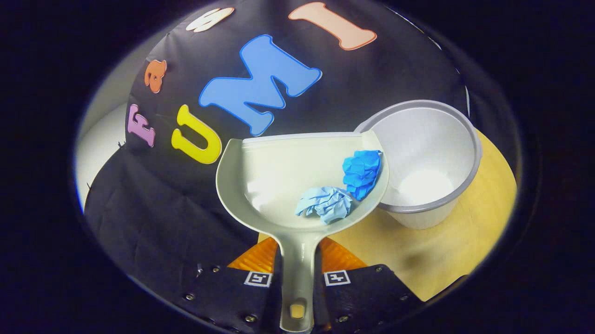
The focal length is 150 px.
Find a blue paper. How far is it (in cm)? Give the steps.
Location: (327, 200)
Edge pixels: (301, 196), (349, 211)
Apparent span = sqrt((349 - 301)^2 + (211 - 196)^2) = 50 px
Actual span: about 5.8 cm
Depth = focal length * actual span / apparent span = 150 * 5.8 / 50 = 17.4 cm
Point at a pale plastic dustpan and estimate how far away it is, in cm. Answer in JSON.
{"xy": [273, 166], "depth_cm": 19.2}
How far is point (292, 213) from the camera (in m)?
0.17
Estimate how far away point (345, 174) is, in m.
0.17
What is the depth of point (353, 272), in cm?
6.9
